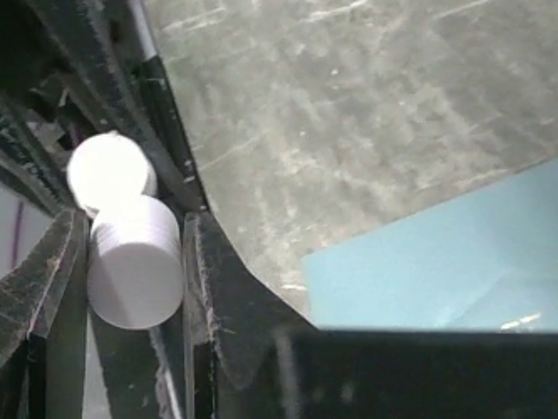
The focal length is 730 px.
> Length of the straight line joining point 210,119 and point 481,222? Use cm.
Somewhere around 20.6 centimeters.
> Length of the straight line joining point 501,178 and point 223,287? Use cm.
Somewhere around 33.0 centimeters.
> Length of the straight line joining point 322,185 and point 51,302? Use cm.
Somewhere around 37.2 centimeters.
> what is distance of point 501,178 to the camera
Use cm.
It's about 40.5 centimeters away.
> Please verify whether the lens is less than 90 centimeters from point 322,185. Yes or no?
yes
